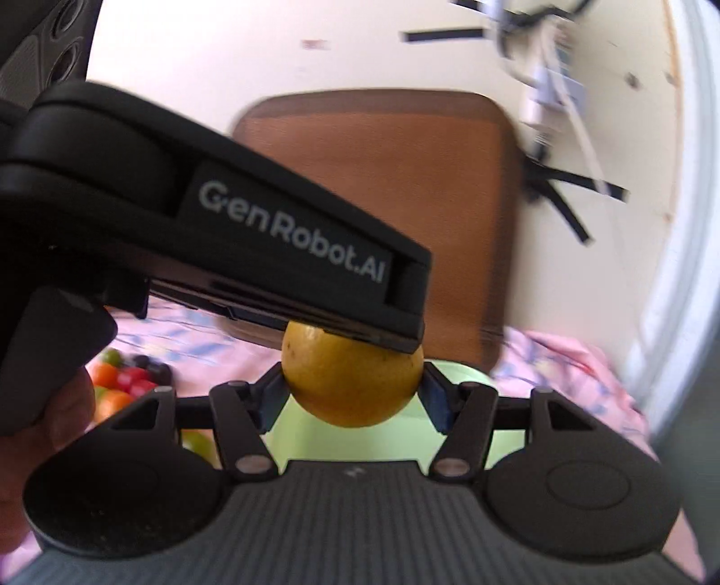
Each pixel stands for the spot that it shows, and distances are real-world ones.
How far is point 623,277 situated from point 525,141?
0.242m

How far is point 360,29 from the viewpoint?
0.351 m

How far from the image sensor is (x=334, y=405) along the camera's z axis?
112 millimetres

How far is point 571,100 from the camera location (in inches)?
10.61

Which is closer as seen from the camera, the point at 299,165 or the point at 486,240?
the point at 486,240

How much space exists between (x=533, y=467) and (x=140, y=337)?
410mm

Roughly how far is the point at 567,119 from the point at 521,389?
33.0cm

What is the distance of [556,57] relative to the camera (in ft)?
0.887

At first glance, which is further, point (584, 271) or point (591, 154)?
point (584, 271)

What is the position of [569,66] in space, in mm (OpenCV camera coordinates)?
(289, -294, 299)

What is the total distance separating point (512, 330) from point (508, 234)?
0.128m

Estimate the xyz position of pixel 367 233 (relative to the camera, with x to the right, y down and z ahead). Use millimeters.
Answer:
(3, -9, 56)

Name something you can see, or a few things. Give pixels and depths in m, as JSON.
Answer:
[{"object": "green tray", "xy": [396, 432], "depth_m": 0.265}]

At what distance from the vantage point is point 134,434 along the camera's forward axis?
5.8 cm

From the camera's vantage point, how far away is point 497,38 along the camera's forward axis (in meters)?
0.256

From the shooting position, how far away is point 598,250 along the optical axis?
14.41 inches

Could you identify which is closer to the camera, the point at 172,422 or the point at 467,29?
the point at 172,422

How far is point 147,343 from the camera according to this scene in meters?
0.333
